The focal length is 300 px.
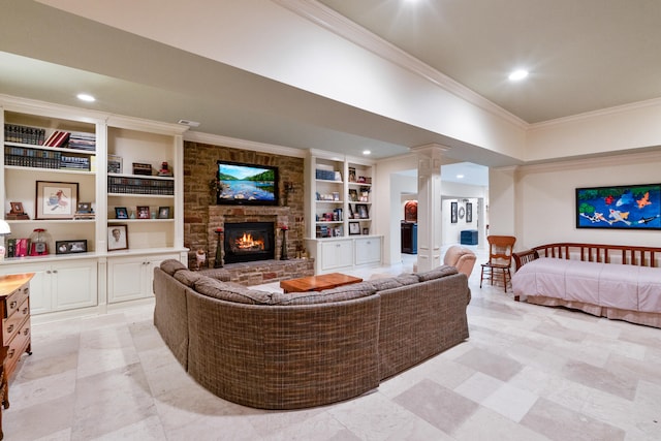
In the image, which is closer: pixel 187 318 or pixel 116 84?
pixel 187 318

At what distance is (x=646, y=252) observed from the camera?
171 inches

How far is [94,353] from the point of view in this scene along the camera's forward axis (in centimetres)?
280

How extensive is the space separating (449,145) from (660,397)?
2.89 m

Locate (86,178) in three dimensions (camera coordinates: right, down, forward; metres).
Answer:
(-3.42, -0.59, 4.14)

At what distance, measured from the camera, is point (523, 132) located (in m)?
4.76

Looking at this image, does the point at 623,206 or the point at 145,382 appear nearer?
the point at 145,382

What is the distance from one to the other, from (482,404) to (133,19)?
10.1ft

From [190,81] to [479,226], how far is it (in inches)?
483

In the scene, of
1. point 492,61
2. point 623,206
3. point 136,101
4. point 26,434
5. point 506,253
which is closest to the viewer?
point 26,434

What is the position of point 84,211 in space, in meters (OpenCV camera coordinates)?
(-3.36, -0.13, 4.03)

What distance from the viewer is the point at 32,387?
7.38 ft

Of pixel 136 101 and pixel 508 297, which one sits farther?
pixel 508 297

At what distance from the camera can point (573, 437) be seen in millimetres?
1743

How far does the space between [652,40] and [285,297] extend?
11.7ft

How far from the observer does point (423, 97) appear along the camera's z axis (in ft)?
9.91

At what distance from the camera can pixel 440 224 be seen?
409 centimetres

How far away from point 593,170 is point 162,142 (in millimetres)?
6950

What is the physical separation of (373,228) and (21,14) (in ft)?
22.6

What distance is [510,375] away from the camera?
241cm

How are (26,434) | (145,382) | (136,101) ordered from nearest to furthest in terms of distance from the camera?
(26,434) < (145,382) < (136,101)

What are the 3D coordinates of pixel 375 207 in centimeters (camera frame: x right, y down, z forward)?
(116, -35, 763)

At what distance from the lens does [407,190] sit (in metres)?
8.02
